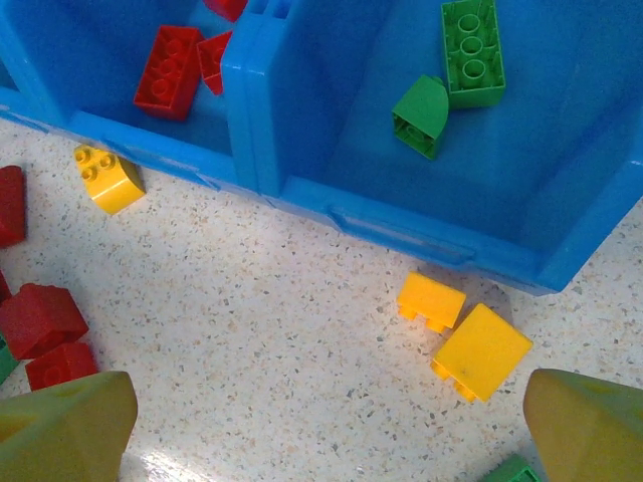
> Which is farther from the tips of the gripper's fingers, the green lego at pixel column 476, row 80 or the yellow lego at pixel column 485, row 348?
The green lego.
> is the robot's hand on the left or right of the smooth blue plastic tray at pixel column 534, row 176 in this shot?
Left.
> Taking the smooth blue plastic tray at pixel column 534, row 176 as the starting point, is the yellow lego at pixel column 485, row 348 up or down in the frame?
Down.
